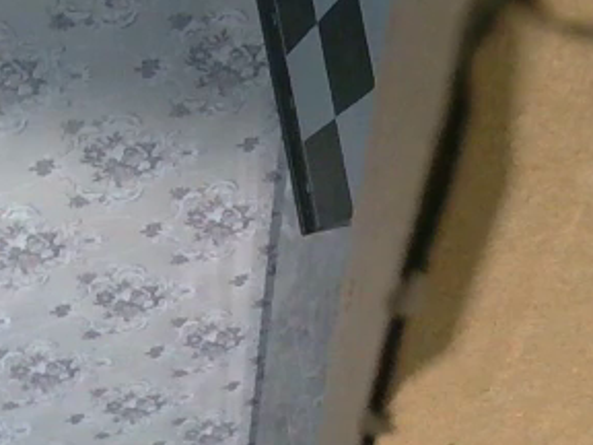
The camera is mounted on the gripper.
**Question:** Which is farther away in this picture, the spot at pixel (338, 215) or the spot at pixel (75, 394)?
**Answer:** The spot at pixel (75, 394) is farther.

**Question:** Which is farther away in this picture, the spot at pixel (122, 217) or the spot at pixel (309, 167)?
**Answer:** The spot at pixel (122, 217) is farther.

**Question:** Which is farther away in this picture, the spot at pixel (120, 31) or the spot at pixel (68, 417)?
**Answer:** The spot at pixel (68, 417) is farther.

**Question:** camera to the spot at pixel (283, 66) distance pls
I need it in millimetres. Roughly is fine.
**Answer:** 384 millimetres.

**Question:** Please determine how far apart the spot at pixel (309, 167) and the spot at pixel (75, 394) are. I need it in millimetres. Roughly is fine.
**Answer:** They're about 337 millimetres apart.

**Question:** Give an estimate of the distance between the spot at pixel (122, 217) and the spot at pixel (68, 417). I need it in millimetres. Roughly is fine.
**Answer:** It comes to 192 millimetres.

